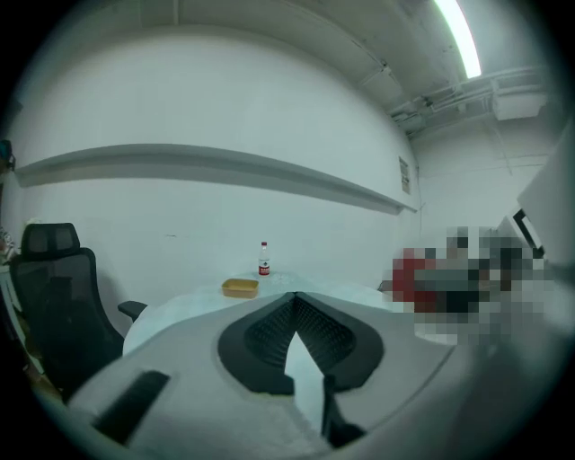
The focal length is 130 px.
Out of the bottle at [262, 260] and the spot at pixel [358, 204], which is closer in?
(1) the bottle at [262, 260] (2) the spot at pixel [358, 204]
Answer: 1
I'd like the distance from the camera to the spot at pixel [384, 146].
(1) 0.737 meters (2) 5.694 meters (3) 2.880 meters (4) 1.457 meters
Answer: 4
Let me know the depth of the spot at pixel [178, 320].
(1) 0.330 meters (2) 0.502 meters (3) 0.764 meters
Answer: 1
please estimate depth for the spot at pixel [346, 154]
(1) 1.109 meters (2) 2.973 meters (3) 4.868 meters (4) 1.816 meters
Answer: 1
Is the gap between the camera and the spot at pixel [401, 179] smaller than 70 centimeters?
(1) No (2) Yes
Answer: 1
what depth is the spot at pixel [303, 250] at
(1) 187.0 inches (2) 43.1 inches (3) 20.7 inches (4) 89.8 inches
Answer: 2
